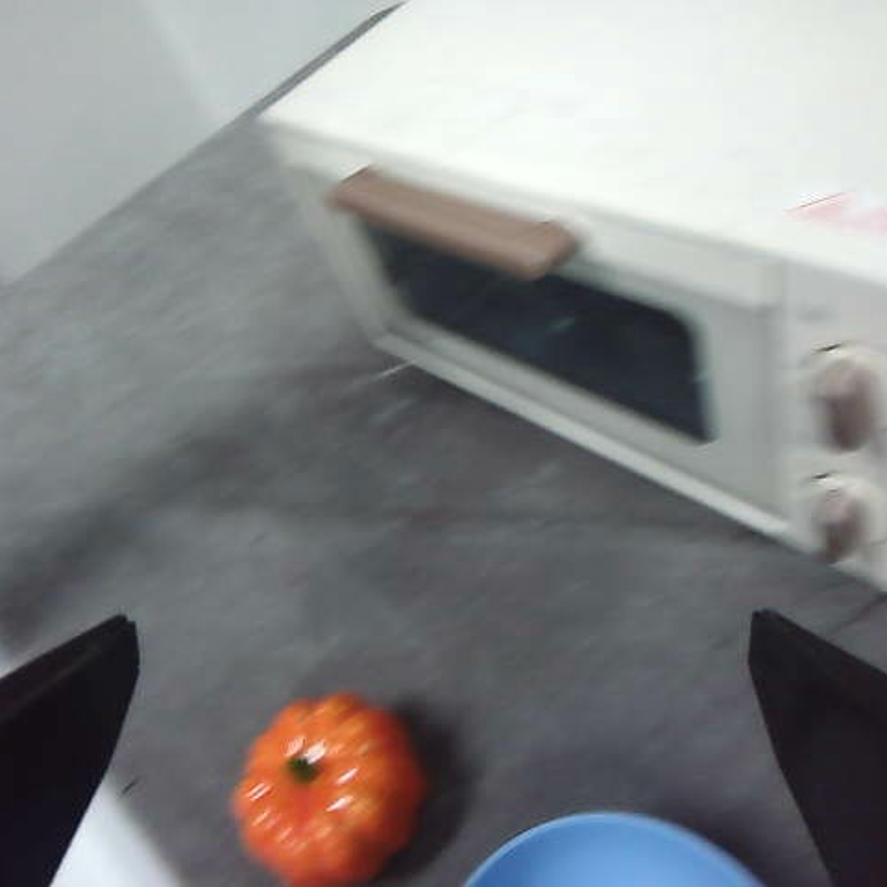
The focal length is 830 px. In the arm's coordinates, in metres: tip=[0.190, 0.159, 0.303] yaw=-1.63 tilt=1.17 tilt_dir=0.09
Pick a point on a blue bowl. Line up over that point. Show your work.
Blue bowl: at (588, 849)
Going straight down, the gripper lands: below the image
Gap right in the image ≈ -0.019 m
Gap up in the image ≈ 0.050 m
Image right, in the arm's axes = (cos(yaw), sin(yaw)) = (cos(-1.63), sin(-1.63)) = (-0.059, -0.998)
Image up, in the arm's axes = (-sin(yaw), cos(yaw)) = (0.998, -0.059)
Move = gap right × image right + gap up × image up = -0.019 × (-0.059, -0.998) + 0.050 × (0.998, -0.059) = (0.051, 0.016) m
Goal = tip + move = (0.190, 0.159) + (0.051, 0.016) = (0.241, 0.175) m
Distance to move = √(0.051² + 0.016²) = 0.053 m
Lined up to begin with (within 0.02 m)? 0.053 ≥ 0.02, so no
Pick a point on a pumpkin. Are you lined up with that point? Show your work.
Pumpkin: at (329, 793)
Going straight down, the gripper lands: below the image
Gap right in the image ≈ -0.127 m
Gap up in the image ≈ 0.080 m
Image right, in the arm's axes = (cos(yaw), sin(yaw)) = (cos(-1.63), sin(-1.63)) = (-0.059, -0.998)
Image up, in the arm's axes = (-sin(yaw), cos(yaw)) = (0.998, -0.059)
Move = gap right × image right + gap up × image up = -0.127 × (-0.059, -0.998) + 0.080 × (0.998, -0.059) = (0.087, 0.122) m
Goal = tip + move = (0.190, 0.159) + (0.087, 0.122) = (0.277, 0.281) m
Distance to move = √(0.087² + 0.122²) = 0.150 m
Lined up (within 0.02 m)? 0.150 ≥ 0.02, so no
